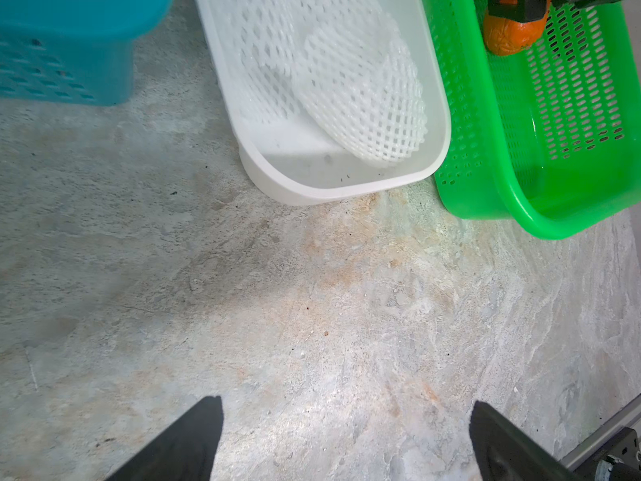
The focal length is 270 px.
distance left right from fingers to the green basket at pixel (549, 161)?
A: 10.5 inches to the left B: 10.5 inches to the right
B
Compute the distance along the gripper's forward axis from the finger tips to the blue basket at pixel (65, 42).
A: 2.6 inches B: 1.7 inches C: 0.7 inches D: 1.1 inches
B
Measured only along the gripper's pointing direction, how far away from the fingertips is the green basket at pixel (549, 161)?
A: 84.3 inches B: 44.2 inches C: 23.2 inches D: 12.1 inches
D
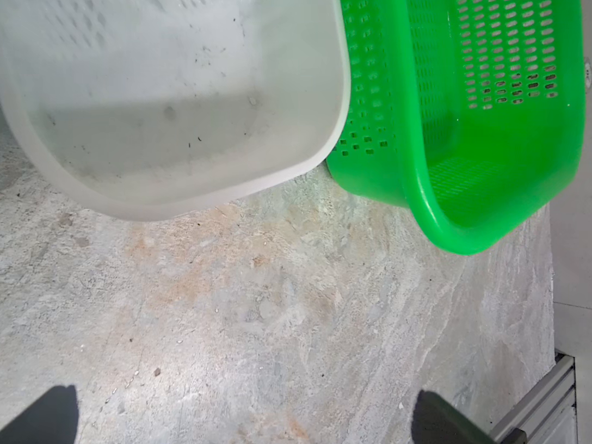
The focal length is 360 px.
distance left right from fingers to the green basket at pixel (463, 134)?
A: 8.6 inches to the left B: 8.6 inches to the right
B
Compute the distance along the gripper's forward axis from the finger tips to the green basket.
A: 11.6 inches B: 21.3 inches
A
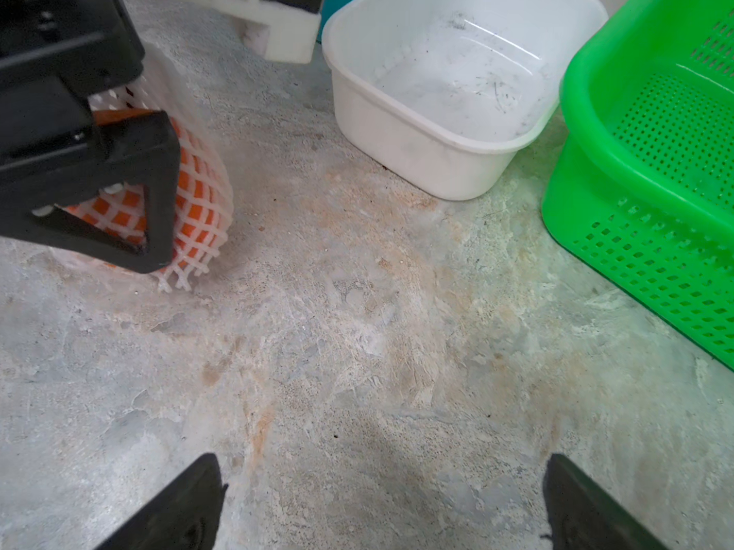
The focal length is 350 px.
distance left right from fingers to the white tub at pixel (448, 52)?
A: 2.7 inches to the right B: 2.7 inches to the left
A
Compute the distance along the gripper's forward axis from the finger tips to the white tub.
A: 39.8 inches B: 7.9 inches C: 13.5 inches D: 23.2 inches
C
